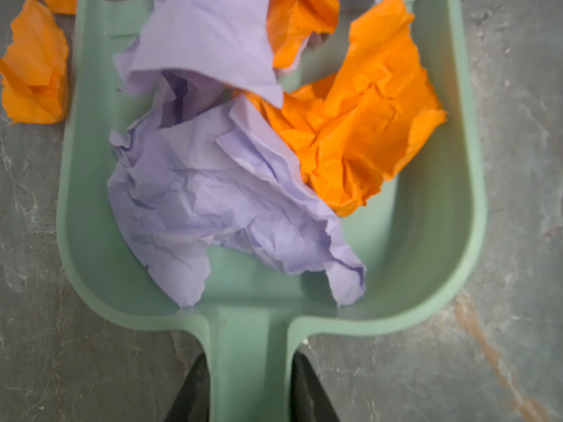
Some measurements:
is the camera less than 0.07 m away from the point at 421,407 No
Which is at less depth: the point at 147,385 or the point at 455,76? point at 455,76
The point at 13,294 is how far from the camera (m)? 0.128
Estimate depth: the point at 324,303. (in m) 0.111
